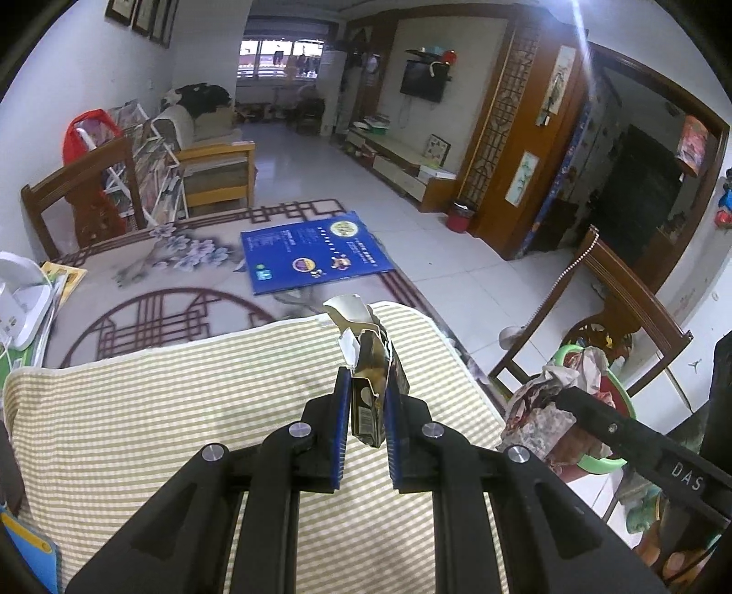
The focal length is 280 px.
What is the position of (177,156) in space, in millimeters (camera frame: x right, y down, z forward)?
(-1236, -993, 1331)

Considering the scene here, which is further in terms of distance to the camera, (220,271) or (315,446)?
(220,271)

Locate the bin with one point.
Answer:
(613, 462)

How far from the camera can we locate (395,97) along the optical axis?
2897 millimetres

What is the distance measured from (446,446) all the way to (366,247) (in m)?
0.504

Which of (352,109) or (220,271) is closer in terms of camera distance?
(220,271)

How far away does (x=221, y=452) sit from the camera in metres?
0.065

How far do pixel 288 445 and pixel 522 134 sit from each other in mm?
2556

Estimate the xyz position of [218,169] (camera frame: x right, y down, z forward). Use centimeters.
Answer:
(-102.6, -96.5, 159.4)

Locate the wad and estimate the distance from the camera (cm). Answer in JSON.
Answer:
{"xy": [545, 411], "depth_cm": 13.2}

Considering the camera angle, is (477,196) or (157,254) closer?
(157,254)

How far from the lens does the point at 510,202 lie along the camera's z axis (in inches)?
81.69

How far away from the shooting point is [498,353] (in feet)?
4.877

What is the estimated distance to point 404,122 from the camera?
9.568 ft

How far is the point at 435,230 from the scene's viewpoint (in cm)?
236.8

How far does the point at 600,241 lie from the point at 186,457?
90.2 centimetres

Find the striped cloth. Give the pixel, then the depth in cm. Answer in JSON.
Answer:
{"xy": [160, 411], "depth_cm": 25.6}

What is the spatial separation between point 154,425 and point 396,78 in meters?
4.055

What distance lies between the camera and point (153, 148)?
3.227 ft

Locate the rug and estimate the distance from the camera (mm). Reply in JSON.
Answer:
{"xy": [151, 293], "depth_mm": 376}

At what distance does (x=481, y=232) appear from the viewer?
7.922ft
